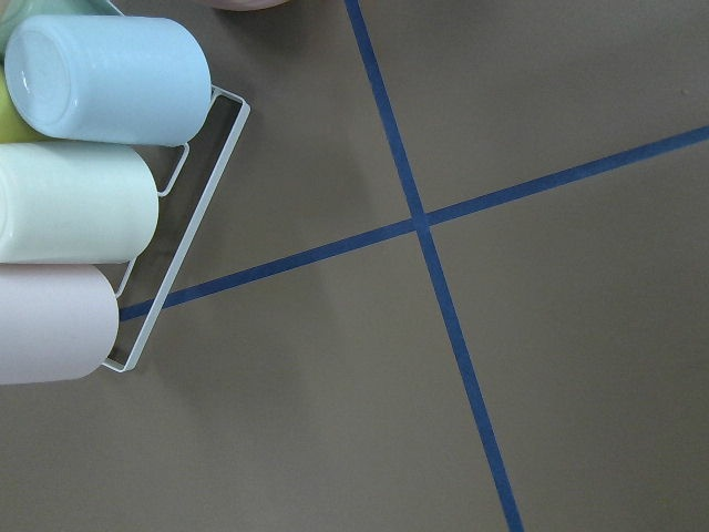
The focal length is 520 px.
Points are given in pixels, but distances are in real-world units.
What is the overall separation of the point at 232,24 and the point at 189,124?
14.2cm

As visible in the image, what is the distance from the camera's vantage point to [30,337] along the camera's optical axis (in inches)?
10.45

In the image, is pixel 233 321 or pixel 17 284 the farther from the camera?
pixel 233 321

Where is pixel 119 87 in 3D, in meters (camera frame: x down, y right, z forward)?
(-0.092, -0.120, 0.261)

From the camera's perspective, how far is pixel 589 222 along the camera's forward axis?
0.36 m

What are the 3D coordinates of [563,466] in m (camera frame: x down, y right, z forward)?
(0.137, 0.145, 0.357)

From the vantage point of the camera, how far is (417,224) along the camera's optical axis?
37.7cm

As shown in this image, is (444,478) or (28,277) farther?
(444,478)

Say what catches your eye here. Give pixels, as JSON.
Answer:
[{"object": "wire rack", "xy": [202, 208]}]

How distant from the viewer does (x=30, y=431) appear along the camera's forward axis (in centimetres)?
40.0

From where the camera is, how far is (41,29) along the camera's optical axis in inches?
9.51

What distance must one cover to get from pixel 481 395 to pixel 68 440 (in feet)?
1.03

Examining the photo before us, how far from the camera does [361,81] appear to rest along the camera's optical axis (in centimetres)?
38.6

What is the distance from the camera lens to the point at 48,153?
26.3 centimetres

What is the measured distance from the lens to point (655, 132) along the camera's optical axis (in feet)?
1.19

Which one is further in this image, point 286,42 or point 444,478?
point 286,42

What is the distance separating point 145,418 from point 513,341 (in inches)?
10.99

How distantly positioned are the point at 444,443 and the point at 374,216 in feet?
0.56
